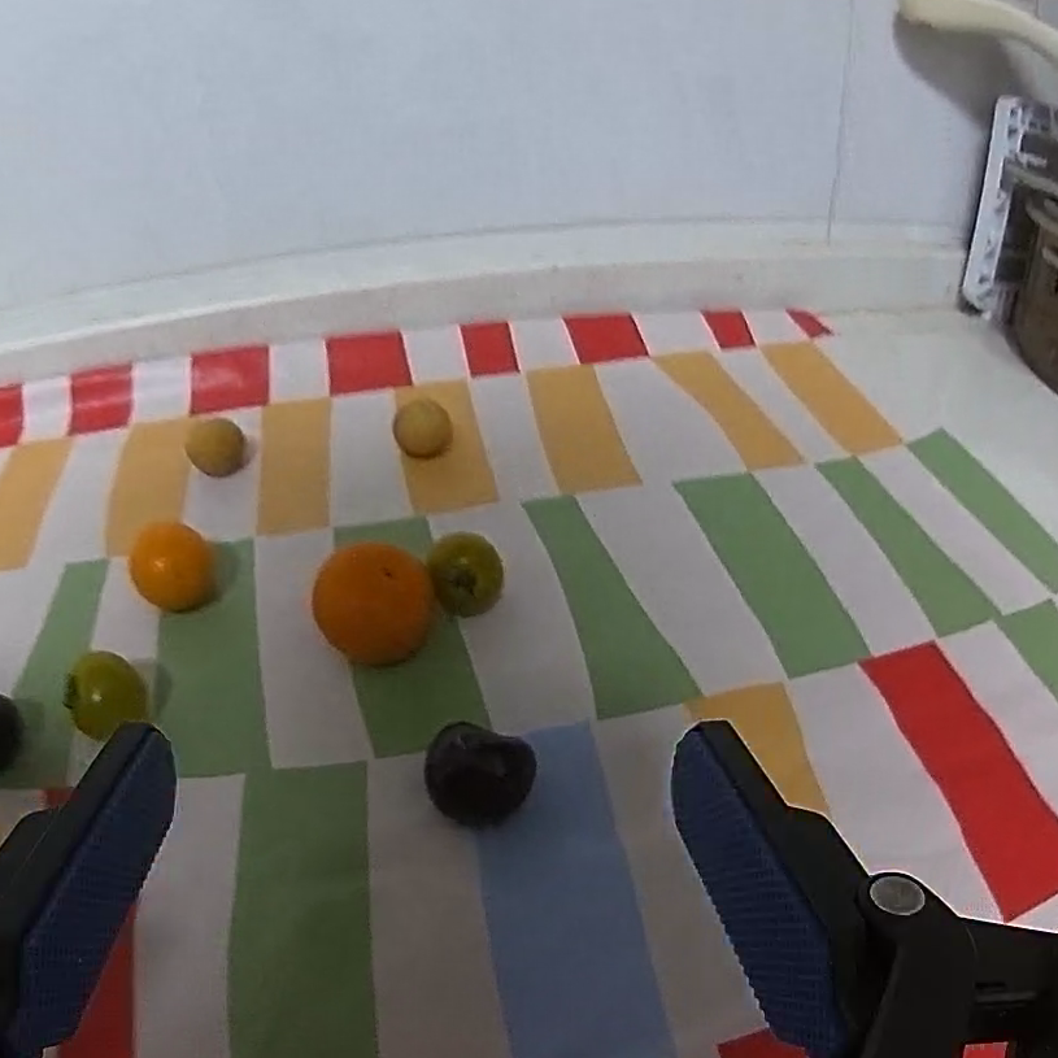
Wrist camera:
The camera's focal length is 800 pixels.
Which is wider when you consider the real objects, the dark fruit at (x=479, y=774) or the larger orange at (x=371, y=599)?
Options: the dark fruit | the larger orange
the larger orange

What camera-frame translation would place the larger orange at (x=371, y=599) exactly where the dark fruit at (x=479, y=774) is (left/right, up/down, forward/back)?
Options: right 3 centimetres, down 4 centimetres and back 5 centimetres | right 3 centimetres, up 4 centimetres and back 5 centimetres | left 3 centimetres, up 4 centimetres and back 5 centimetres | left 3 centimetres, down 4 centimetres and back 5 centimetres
right 3 centimetres, down 4 centimetres and back 5 centimetres

